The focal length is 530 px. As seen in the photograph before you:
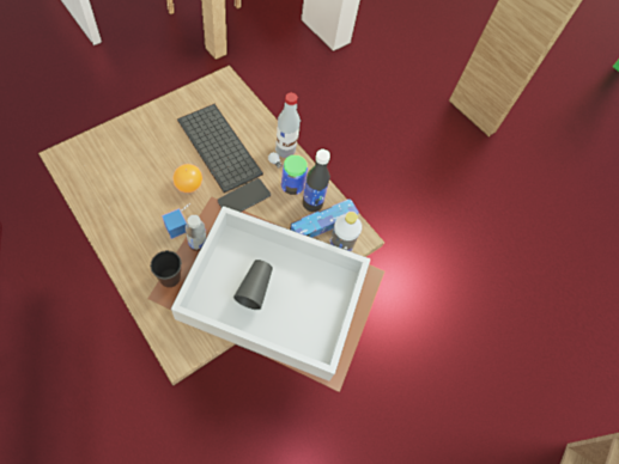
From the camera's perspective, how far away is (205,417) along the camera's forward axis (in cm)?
190.2

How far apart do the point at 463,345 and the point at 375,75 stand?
4.711 ft

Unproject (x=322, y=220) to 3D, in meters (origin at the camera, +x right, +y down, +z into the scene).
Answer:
(0.034, -0.031, 1.416)

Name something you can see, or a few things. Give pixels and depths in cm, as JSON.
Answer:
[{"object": "box", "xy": [322, 220], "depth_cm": 141.6}, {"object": "phone", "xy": [244, 196], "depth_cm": 145.9}, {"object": "bottle", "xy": [316, 183], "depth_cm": 134.4}]

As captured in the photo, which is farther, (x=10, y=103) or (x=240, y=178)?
(x=10, y=103)

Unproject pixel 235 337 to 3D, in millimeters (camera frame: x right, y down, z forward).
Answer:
(-175, 247, 1235)

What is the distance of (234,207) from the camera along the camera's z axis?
144.0 centimetres

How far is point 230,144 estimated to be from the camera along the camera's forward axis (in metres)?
1.527

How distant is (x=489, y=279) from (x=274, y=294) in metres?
1.261

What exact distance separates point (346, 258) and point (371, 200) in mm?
1094

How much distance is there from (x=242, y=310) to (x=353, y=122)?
1.537 meters

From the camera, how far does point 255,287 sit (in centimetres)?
126.9

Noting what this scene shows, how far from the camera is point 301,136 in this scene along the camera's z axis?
99.60 inches

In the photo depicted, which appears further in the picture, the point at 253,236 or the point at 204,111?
the point at 204,111

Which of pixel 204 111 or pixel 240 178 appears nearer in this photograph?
pixel 240 178

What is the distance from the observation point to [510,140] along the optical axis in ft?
8.704

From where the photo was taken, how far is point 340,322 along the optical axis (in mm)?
1329

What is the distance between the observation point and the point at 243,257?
137.9 centimetres
